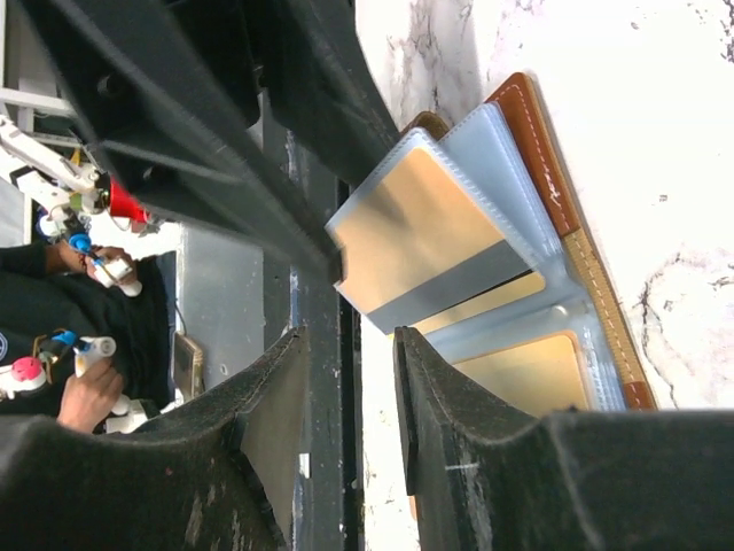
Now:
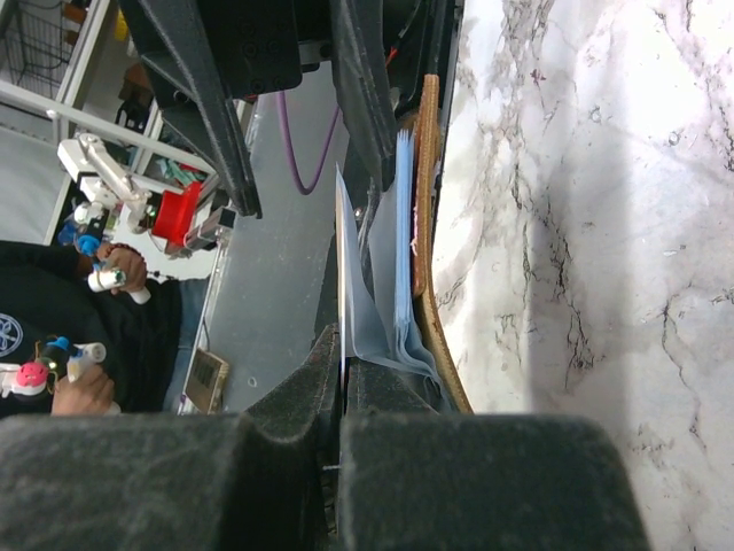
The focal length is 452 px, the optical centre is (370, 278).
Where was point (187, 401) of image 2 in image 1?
[177, 388]
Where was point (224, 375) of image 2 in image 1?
[199, 363]
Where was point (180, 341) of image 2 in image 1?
[170, 319]
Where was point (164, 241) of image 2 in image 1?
[125, 220]
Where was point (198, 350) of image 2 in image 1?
[177, 335]
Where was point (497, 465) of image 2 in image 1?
on the gripper
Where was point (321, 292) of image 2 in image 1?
[264, 270]
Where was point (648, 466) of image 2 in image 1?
hidden
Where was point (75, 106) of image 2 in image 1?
[6, 84]
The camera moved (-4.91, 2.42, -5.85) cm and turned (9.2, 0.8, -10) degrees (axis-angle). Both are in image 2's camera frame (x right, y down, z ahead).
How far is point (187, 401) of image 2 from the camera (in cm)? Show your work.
In image 1: (177, 388)
Lens distortion: small
Without the rotation = (177, 388) rotated by (-9.2, -0.8, 10) degrees = (136, 431)
Parallax in x = 136 - 187 = -51 px
Pixels from centre = 136 - 370 = -234 px
Depth = (focal length · move right - pixels from centre · move ahead) / parallax = (452 · (-4.91) - (-234) · (-5.85)) / (-51) = (-2219.32 - 1368.9) / (-51) = -3588.22 / (-51) = 70.4 cm
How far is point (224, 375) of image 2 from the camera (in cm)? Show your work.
In image 1: (199, 363)
Lens distortion: small
Without the rotation = (199, 363) rotated by (-9.2, -0.8, 10) degrees = (166, 408)
Parallax in x = 166 - 224 = -58 px
Pixels from centre = 166 - 370 = -204 px
Depth = (focal length · move right - pixels from centre · move ahead) / parallax = (452 · (-4.91) - (-204) · (-5.85)) / (-58) = (-2219.32 - 1193.4) / (-58) = -3412.72 / (-58) = 58.8 cm
